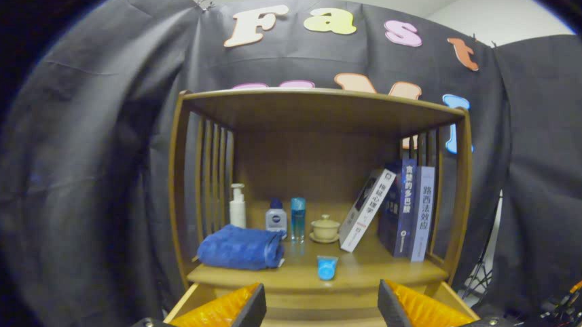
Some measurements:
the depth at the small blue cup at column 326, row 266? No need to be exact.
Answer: 357 millimetres
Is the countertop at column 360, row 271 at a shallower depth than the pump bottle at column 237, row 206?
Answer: Yes
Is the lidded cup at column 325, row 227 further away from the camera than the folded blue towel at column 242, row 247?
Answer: Yes
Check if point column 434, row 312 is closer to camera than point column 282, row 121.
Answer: Yes
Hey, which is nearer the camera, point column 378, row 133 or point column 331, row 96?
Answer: Point column 331, row 96
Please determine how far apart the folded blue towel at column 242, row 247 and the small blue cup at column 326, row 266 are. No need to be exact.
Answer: 170 millimetres
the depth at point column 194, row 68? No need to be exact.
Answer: 821 millimetres
